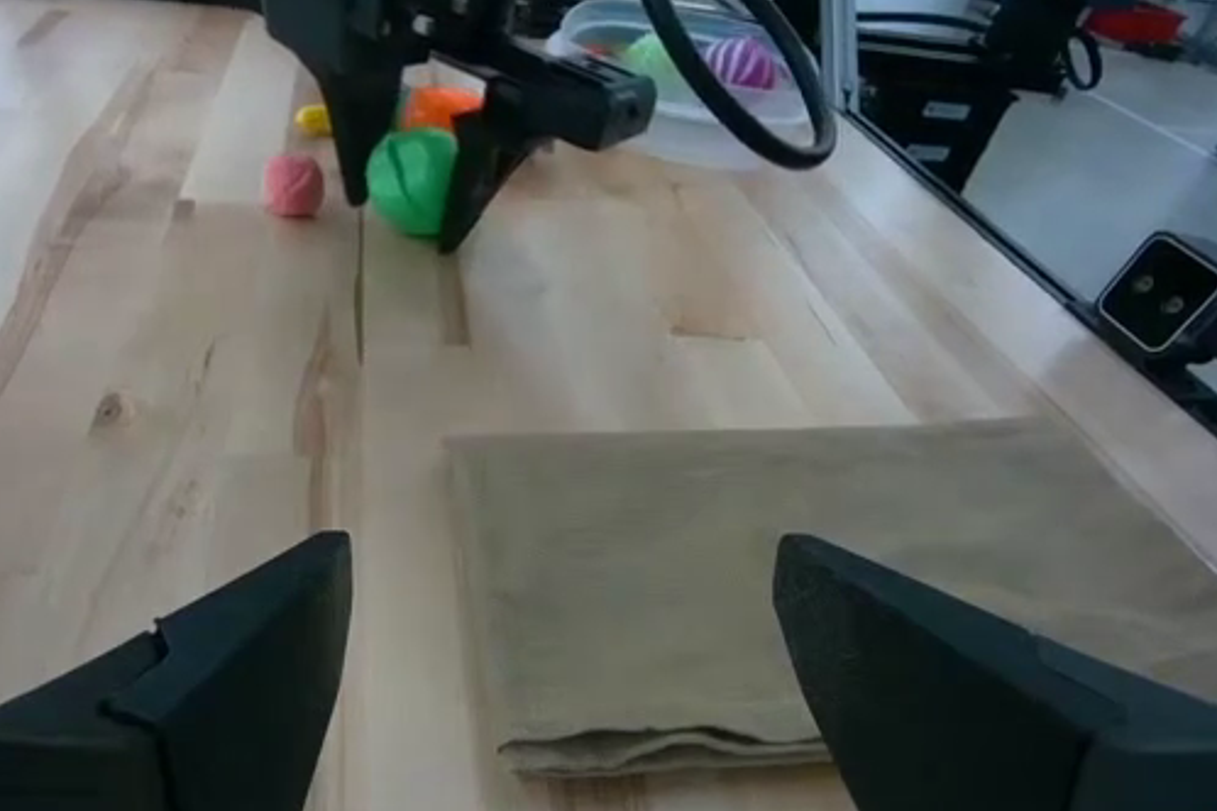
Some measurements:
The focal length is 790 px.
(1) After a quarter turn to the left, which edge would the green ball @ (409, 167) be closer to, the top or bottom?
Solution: Bottom
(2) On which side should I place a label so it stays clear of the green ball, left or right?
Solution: Right
